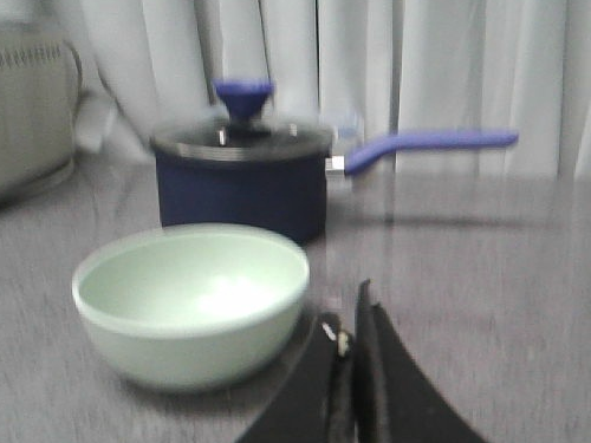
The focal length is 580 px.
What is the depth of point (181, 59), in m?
0.753
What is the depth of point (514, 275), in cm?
47.7
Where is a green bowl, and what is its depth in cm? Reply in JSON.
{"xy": [186, 307], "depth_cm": 40.0}
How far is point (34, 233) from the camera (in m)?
0.548
